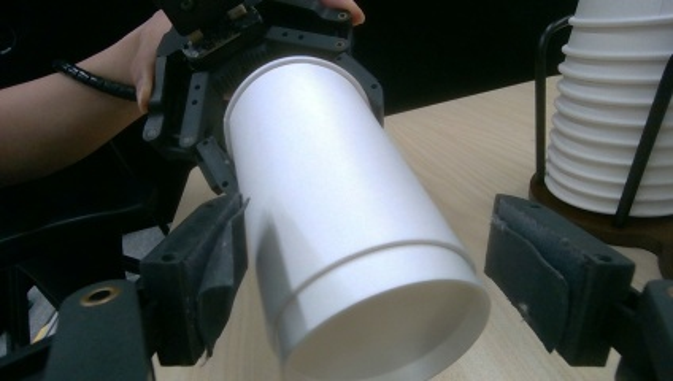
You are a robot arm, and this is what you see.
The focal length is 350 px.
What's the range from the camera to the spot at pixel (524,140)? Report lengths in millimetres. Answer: 369 mm
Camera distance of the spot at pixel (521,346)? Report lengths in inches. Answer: 6.8 in
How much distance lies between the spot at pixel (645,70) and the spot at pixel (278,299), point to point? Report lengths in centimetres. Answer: 22.2 cm
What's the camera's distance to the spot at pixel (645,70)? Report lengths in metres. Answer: 0.181 m
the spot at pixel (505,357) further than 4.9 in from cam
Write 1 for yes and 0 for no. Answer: 1
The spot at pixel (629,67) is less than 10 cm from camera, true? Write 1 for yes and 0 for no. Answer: 0
